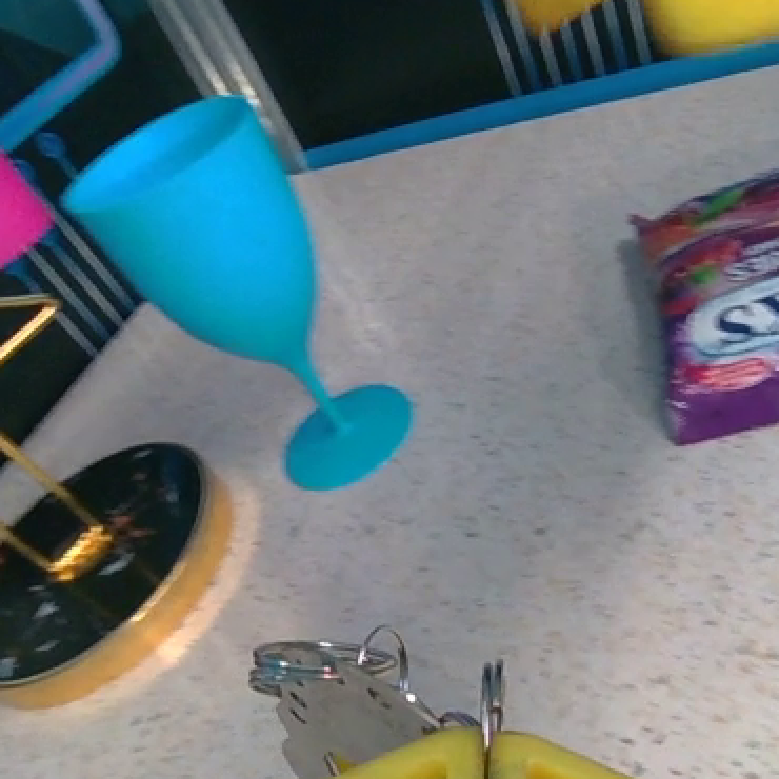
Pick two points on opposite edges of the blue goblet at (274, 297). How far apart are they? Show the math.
Actual span ≈ 18.3 cm
Edge pixels: (136, 131), (399, 446)
Span in the image = √((399 − 136)² + (446 − 131)²) = 410 px
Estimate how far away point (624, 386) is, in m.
0.378
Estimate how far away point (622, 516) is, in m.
0.328
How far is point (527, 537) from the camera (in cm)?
33.9
